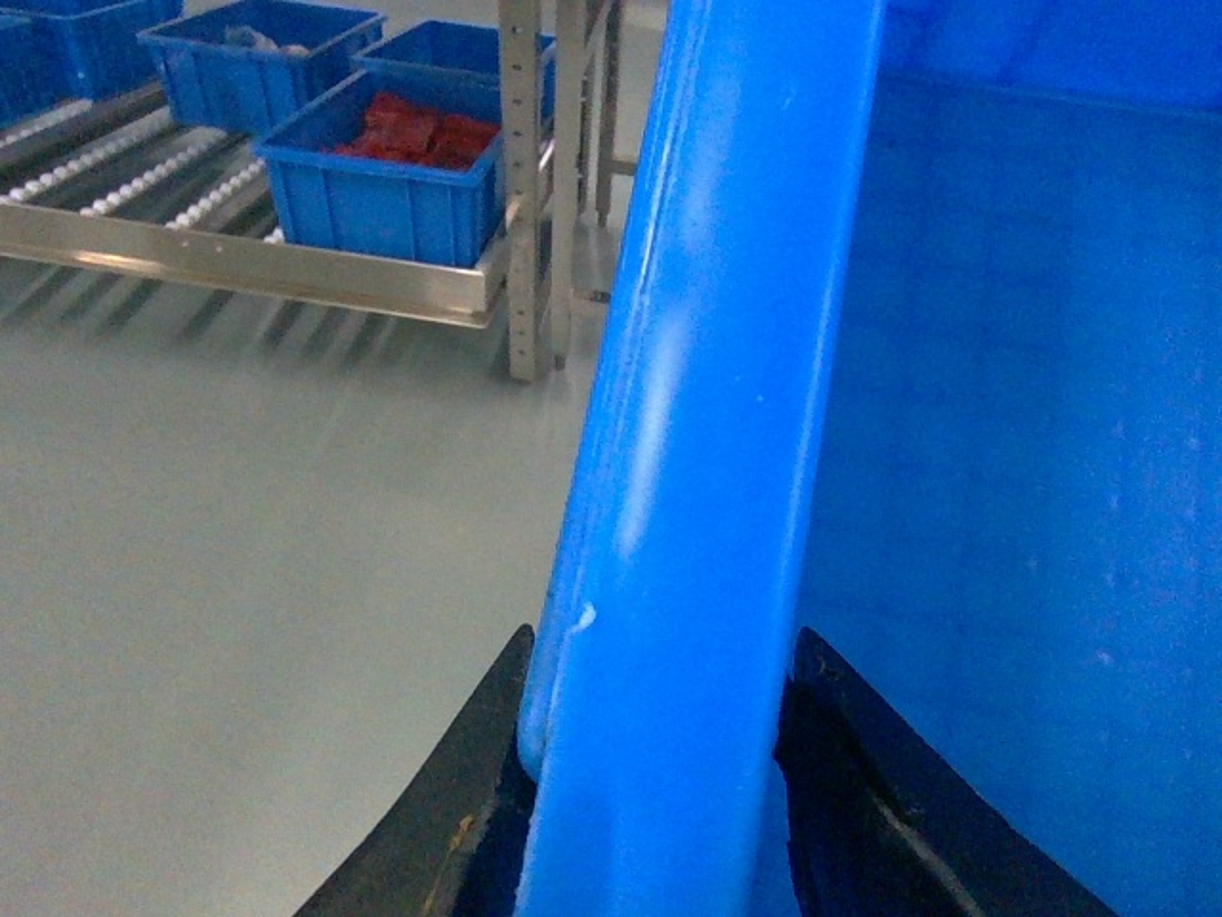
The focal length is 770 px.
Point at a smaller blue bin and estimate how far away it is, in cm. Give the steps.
Location: (337, 201)
Edge pixels: (256, 145), (502, 181)
Size in pixels = sqrt((502 - 256)^2 + (181 - 145)^2) = 249 px
Physical size ≈ 36.7 cm
Depth = focal length * physical size / size in pixels = 770 * 36.7 / 249 = 113.5 cm
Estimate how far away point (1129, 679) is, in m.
0.206
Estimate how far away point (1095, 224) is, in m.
0.236
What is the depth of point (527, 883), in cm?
6.1
